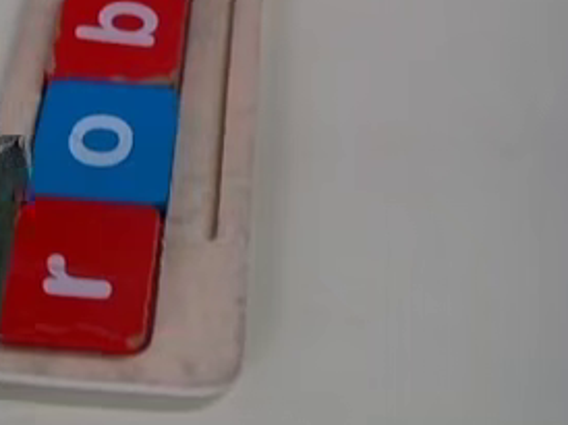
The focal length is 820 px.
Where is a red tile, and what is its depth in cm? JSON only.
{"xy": [79, 293], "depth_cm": 16.3}
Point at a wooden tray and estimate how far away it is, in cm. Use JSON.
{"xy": [189, 359], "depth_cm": 16.2}
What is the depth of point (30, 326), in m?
0.159
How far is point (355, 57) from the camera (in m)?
0.213
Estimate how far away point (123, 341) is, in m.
0.160
